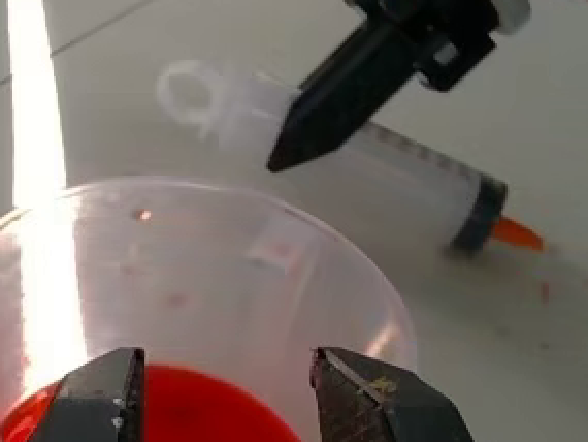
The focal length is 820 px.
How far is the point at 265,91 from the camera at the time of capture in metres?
0.335

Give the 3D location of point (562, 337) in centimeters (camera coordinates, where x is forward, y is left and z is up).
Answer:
(34.8, -10.6, -4.8)

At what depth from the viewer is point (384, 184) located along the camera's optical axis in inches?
13.78

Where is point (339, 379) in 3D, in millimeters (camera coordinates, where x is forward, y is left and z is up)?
(91, -5, -17)

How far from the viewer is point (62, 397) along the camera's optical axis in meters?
0.076

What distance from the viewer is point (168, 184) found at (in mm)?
203

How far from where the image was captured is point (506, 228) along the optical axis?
0.403 metres

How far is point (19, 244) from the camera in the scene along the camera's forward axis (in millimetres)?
187

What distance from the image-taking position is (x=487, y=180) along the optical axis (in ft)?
1.183

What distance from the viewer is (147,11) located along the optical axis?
528 mm

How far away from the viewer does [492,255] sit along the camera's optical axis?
38.4 centimetres

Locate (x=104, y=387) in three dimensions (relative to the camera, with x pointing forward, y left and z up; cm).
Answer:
(7.9, 1.9, -1.7)
